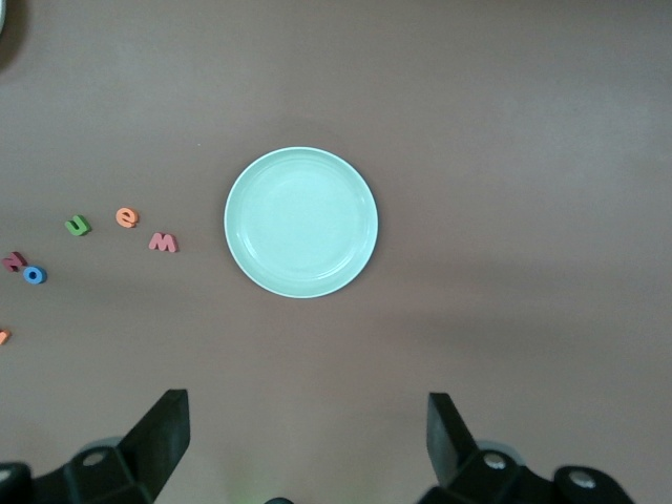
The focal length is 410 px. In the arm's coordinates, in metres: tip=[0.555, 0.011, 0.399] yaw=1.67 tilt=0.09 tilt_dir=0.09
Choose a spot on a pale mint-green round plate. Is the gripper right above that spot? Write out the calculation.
Pale mint-green round plate: pixel (299, 212)
Spot straight below the gripper: (327, 238)
Gap right in the image: about -0.037 m
Gap up in the image: about 0.037 m
Image right, in the arm's axes = (cos(yaw), sin(yaw)) = (cos(1.67), sin(1.67)) = (-0.099, 0.995)
Image up, in the arm's axes = (-sin(yaw), cos(yaw)) = (-0.995, -0.099)
Move = gap right * image right + gap up * image up = -0.037 * (-0.099, 0.995) + 0.037 * (-0.995, -0.099) = (-0.033, -0.040) m
New position = tip + move = (0.555, 0.011) + (-0.033, -0.040) = (0.522, -0.029) m
Distance to move = sqrt((-0.033)^2 + (-0.040)^2) = 0.052 m
Lined up (within 0.02 m)? 0.052 >= 0.02, so no
